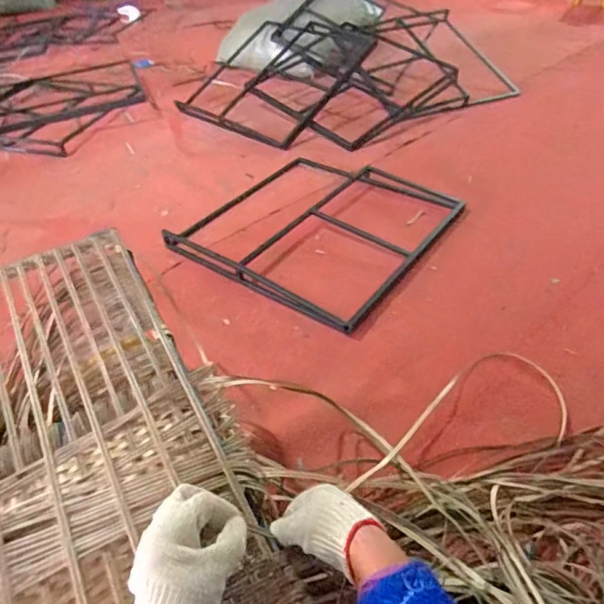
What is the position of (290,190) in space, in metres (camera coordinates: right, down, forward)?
(-0.038, -0.371, 1.625)

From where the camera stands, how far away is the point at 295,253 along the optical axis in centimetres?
131.6

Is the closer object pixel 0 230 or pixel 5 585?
pixel 5 585

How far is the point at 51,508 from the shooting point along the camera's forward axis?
473mm

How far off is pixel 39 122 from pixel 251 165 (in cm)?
105.8

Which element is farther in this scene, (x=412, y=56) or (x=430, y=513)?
(x=412, y=56)

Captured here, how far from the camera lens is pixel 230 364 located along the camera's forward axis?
108.6cm

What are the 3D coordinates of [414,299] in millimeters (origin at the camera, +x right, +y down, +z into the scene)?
(270, -7, 1172)

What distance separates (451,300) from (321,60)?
1.61 m

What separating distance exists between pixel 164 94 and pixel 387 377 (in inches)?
72.64

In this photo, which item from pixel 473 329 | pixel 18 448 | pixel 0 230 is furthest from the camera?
pixel 0 230

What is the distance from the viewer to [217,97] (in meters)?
2.15

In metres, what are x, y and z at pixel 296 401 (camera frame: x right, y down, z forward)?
(-0.010, 0.198, 0.973)

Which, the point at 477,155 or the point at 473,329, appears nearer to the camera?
the point at 473,329

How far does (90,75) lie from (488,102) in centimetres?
192.4

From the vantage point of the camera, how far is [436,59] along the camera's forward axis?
2.33 metres

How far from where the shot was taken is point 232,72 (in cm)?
227.6

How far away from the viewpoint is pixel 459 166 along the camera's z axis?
5.428ft

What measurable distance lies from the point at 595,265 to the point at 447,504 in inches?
33.10

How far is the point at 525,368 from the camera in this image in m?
1.02

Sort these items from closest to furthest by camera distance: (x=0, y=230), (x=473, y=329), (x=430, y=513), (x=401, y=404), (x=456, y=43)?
(x=430, y=513)
(x=401, y=404)
(x=473, y=329)
(x=0, y=230)
(x=456, y=43)

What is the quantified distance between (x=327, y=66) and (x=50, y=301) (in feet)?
6.63

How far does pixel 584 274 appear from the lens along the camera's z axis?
125.2 cm
